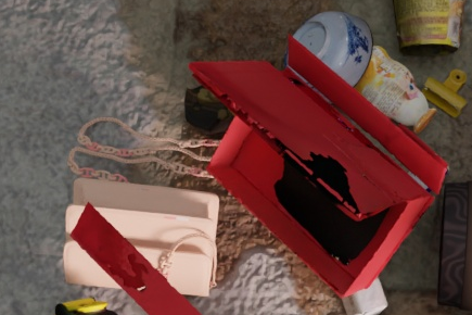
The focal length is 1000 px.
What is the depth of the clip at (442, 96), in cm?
112.9
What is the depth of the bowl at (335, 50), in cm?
109.0
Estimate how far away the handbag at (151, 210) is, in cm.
108.5
